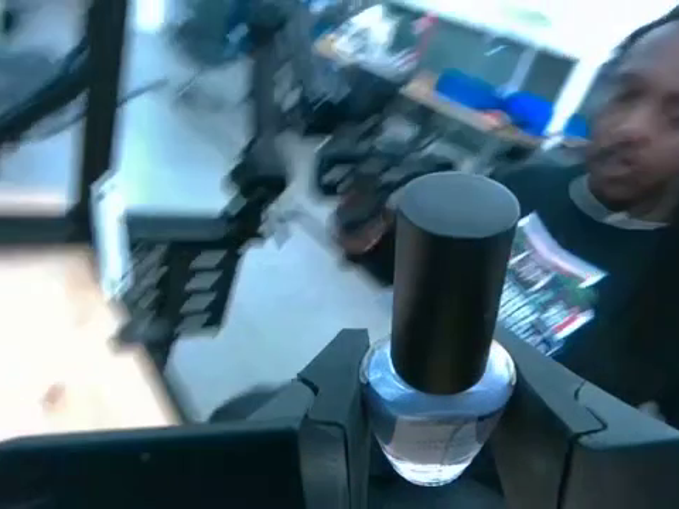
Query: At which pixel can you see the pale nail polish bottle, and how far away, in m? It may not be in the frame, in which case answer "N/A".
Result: <440, 371>, 0.07 meters
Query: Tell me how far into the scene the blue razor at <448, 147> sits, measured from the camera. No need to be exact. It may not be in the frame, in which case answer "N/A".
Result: N/A
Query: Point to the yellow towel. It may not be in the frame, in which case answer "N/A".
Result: N/A
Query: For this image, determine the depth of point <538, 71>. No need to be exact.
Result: 2.81 meters or so.
